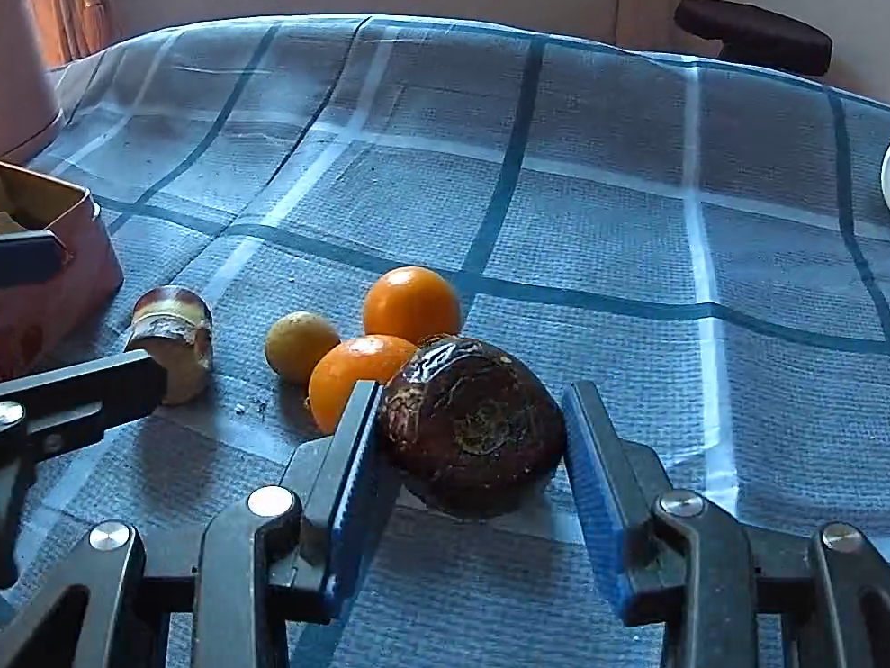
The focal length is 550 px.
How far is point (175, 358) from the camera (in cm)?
16.9
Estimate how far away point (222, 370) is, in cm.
19.1
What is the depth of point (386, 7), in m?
1.417
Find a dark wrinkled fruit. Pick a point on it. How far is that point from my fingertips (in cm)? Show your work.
Where the fingertips would meet: pixel (475, 405), depth ~ 12.9 cm
Dark wrinkled fruit: pixel (471, 426), depth ~ 10.3 cm
Forward = object depth - fingertip depth = 10.3 - 12.9 = -2.6 cm
Right of the fingertips ~ -0.1 cm
Down from the fingertips ~ -0.3 cm
Straight-line distance = sqrt(forward**2 + right**2 + down**2) = sqrt((-2.6)**2 + (-0.1)**2 + (-0.3)**2) = 2.6 cm
